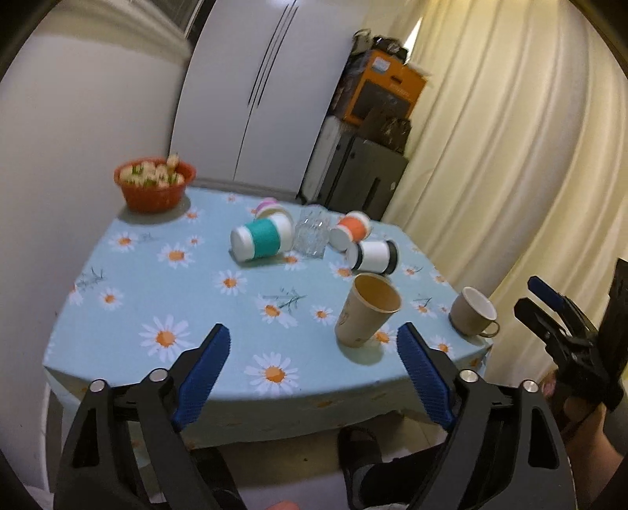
Coming at the brown paper cup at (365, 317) from the side opposite the beige mug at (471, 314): is that the left or right in the camera image? left
Suppose an object were set at the exact midpoint of the beige mug and the brown paper cup. Would it show up left of the beige mug in the image? yes
